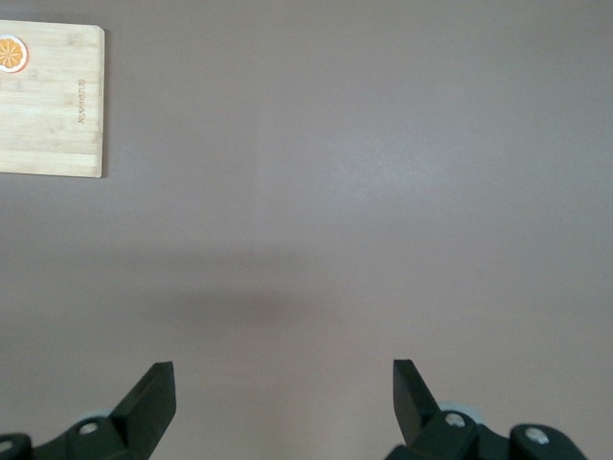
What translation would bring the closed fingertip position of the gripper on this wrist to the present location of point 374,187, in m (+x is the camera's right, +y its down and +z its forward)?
(0.116, -0.131, 0.439)

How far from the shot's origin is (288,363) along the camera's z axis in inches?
24.87

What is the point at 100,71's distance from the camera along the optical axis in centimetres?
59.7

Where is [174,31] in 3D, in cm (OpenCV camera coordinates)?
(-21.7, -32.5, 59.5)

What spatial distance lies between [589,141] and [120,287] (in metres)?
0.807

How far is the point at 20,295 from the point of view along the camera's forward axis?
0.642 meters

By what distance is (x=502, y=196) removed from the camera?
0.595 m

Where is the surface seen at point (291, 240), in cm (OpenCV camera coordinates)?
(-2.8, 1.4, 61.5)

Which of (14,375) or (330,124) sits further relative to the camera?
(14,375)

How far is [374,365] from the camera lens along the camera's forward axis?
62.6cm

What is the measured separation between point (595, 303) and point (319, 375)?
1.544 ft

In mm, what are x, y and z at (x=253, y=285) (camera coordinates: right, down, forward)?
(-93, 90, 623)

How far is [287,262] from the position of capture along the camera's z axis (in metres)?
0.618

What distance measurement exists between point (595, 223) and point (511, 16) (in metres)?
0.354

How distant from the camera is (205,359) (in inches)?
25.09

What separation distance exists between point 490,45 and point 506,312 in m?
0.430

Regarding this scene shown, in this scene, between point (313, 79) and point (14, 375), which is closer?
point (313, 79)

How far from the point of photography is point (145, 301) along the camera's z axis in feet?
2.079

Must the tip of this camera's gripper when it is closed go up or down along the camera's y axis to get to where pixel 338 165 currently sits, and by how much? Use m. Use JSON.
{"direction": "up", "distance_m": 0.167}

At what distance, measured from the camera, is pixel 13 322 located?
64.6 cm

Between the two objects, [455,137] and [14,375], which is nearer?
[455,137]

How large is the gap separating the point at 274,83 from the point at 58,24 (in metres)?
0.361

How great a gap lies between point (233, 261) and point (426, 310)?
0.332 m

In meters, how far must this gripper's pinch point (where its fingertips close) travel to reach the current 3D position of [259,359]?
0.502

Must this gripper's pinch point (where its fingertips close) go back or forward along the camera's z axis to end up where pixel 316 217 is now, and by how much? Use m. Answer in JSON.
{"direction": "forward", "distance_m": 0.446}
